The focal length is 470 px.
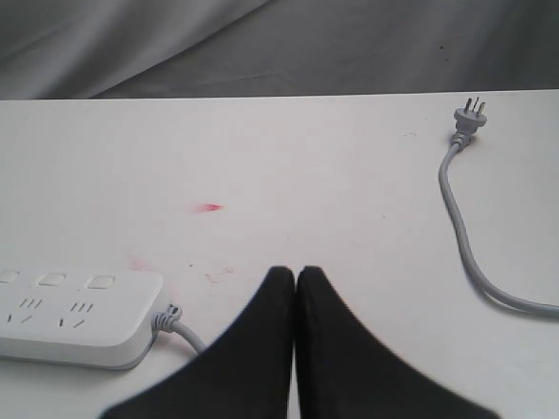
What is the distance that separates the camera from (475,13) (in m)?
1.083

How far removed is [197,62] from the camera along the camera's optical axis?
1.259 meters

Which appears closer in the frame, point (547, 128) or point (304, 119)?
point (547, 128)

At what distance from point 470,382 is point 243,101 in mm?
510

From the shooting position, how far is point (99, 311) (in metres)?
0.332

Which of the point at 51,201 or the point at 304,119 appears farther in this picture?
the point at 304,119

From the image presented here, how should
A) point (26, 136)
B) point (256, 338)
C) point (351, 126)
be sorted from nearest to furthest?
point (256, 338)
point (351, 126)
point (26, 136)

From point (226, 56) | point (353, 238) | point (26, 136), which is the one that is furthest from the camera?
point (226, 56)

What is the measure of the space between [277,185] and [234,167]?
66 millimetres

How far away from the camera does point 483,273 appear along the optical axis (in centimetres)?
36.1

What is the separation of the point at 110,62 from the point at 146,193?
3.029 ft

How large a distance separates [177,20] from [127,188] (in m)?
0.816

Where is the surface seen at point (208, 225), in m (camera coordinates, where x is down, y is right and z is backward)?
(0.015, -0.068, -0.451)

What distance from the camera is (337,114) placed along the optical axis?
62.1cm

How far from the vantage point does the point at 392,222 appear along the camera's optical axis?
0.423m

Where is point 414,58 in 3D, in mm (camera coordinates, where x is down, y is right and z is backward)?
(-378, 339, -1168)

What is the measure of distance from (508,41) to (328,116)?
28.90 inches

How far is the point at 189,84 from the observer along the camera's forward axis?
130.2 centimetres

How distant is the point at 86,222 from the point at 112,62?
94.5 cm

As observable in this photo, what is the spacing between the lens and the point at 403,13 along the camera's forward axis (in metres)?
1.111

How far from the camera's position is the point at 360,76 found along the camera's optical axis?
1221 mm

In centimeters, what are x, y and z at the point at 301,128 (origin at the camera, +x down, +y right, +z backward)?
(-10.3, 2.9, -59.8)

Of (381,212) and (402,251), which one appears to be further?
(381,212)
